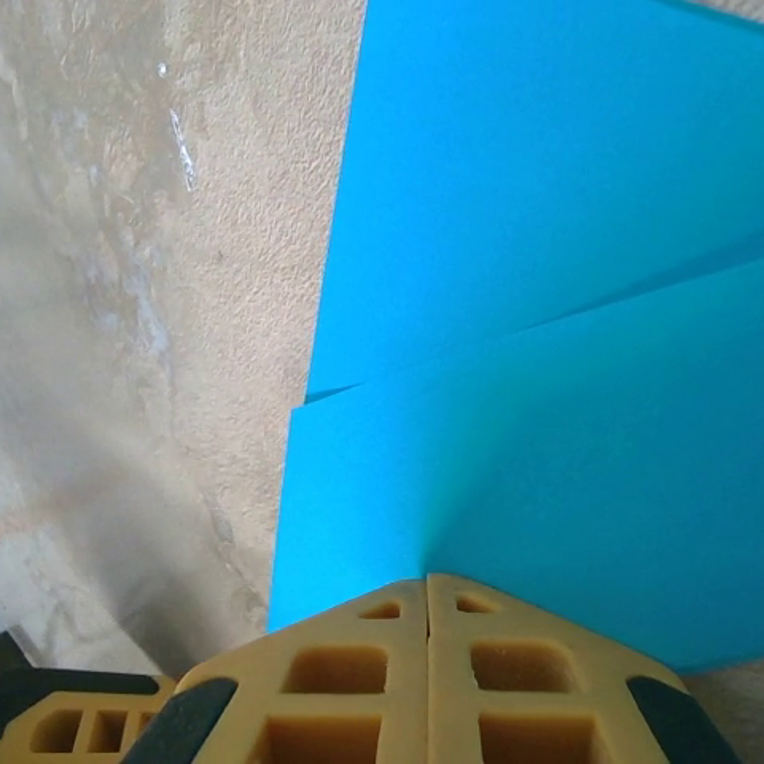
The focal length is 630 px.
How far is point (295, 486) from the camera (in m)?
0.10
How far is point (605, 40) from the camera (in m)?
0.06
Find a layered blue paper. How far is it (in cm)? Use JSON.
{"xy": [691, 465], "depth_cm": 6.3}
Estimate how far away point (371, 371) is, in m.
0.09
